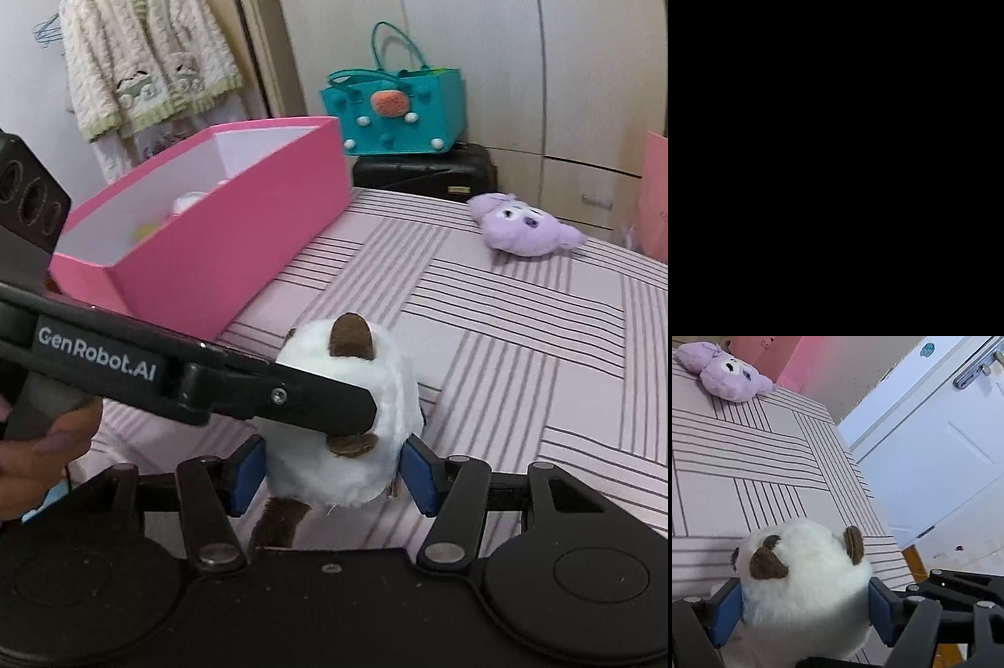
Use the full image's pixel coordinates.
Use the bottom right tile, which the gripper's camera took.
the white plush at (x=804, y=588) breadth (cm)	5.4
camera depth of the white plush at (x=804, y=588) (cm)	13.1
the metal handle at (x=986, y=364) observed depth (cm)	61.2
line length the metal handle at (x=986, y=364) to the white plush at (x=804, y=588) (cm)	75.3
